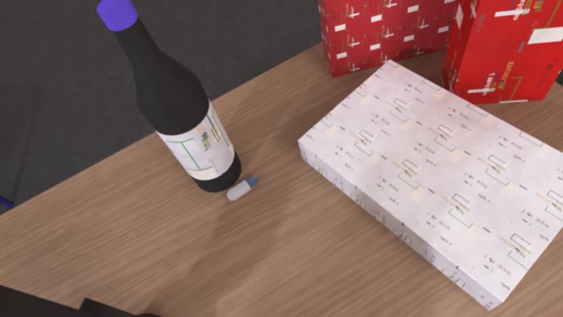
> Length of the straight line joining the plug near (242, 188) and the bottle near (174, 102), in m? Number only.
0.186
> Guess how far the plug near (242, 188) is from the lens. In m, please. Number only.
0.553
> the spot at pixel (344, 35) vs the bottle near (174, 102), which is further away
spot at pixel (344, 35)
> Give me the range from the camera to the box near (443, 178). In m, please. Number only.
0.466
> Would the spot at pixel (439, 306) be more than 0.2 metres from the camera in this shot? (yes/no)
yes
> For this image, determine the depth of the spot at pixel (424, 112). In m, please. Number only.
0.521
> Along the viewing direction, how far away is the spot at pixel (554, 52), in m? Number only.
0.480
